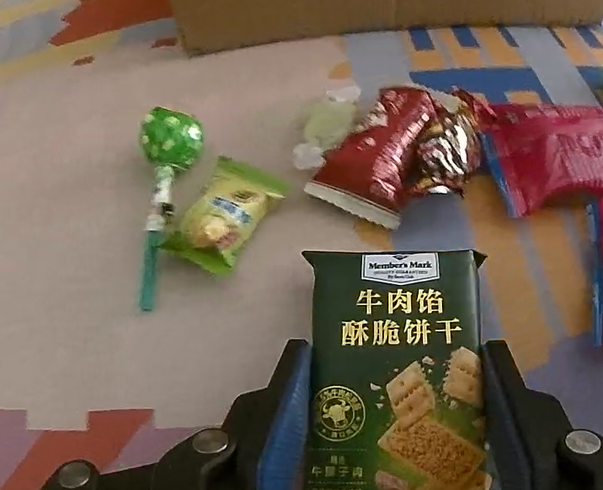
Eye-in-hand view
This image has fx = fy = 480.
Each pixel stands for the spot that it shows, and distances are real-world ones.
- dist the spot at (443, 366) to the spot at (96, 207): 0.141 metres
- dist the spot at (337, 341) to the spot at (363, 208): 0.052 metres
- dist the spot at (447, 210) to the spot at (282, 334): 0.070 metres
